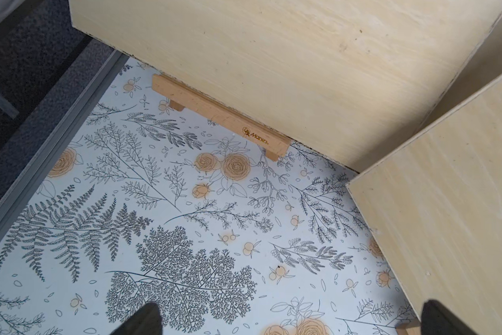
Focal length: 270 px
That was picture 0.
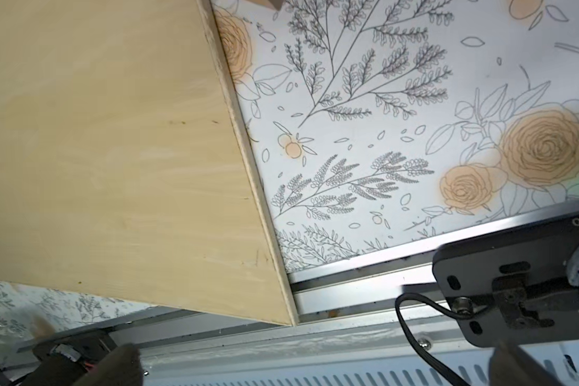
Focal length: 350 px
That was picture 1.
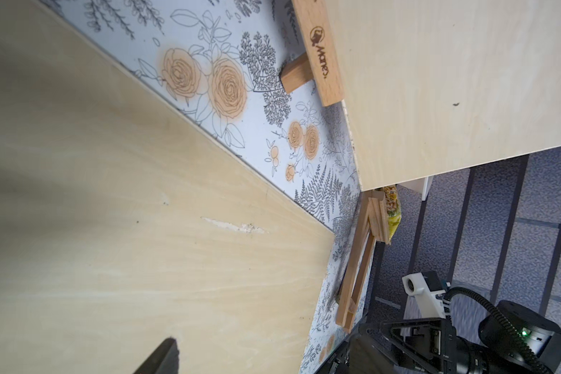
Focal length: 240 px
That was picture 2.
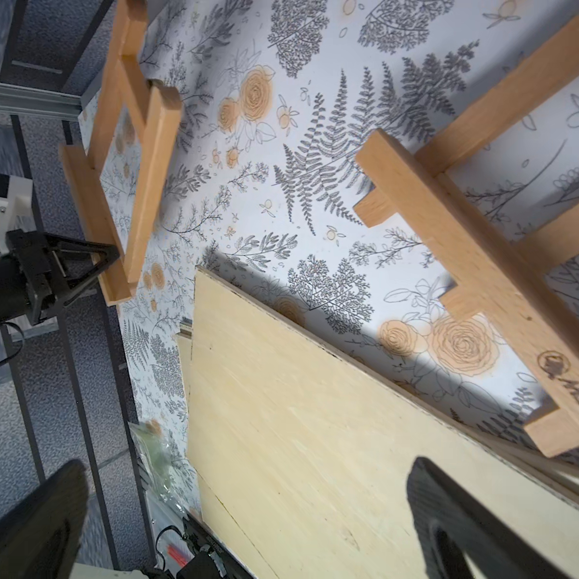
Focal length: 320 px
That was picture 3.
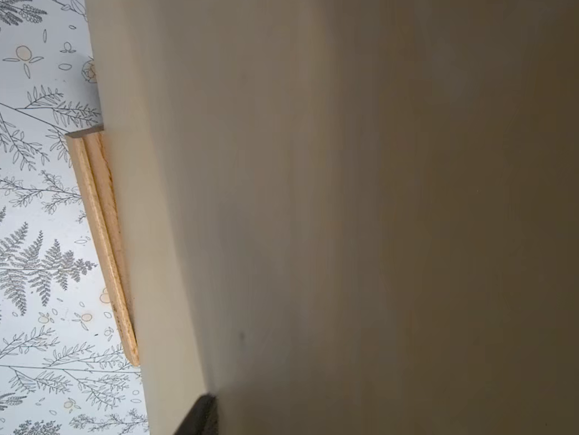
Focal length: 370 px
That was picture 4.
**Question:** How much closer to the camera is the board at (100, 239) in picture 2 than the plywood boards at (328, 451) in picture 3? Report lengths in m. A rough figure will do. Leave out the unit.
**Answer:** 0.17

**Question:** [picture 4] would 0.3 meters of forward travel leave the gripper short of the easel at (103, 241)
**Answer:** No

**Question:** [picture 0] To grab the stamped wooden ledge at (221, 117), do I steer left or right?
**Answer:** left

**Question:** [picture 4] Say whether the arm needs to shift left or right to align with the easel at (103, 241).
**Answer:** left

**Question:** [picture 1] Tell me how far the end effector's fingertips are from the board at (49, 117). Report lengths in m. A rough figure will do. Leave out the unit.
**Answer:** 0.30

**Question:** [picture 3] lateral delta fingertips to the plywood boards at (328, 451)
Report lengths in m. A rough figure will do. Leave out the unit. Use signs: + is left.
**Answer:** -0.07

